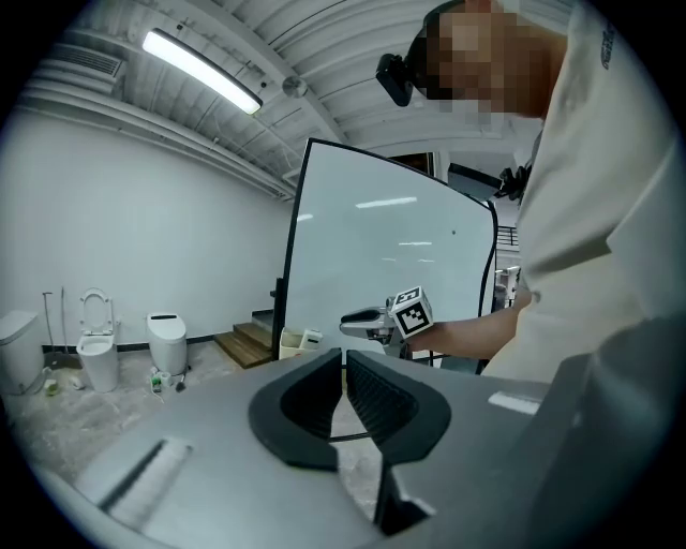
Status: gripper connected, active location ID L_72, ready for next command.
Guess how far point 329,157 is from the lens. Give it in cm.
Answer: 55.7 cm.
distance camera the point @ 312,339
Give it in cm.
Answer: 45.3 cm.
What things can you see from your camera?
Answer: I can see a person, a whiteboard, some toilets, wooden steps, a ceiling light and gripper jaws.
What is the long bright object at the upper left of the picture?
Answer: A ceiling light.
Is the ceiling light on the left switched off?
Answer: No, it's on.
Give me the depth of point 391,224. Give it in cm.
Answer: 61.9 cm.
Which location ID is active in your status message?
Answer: The active location ID is L_72.
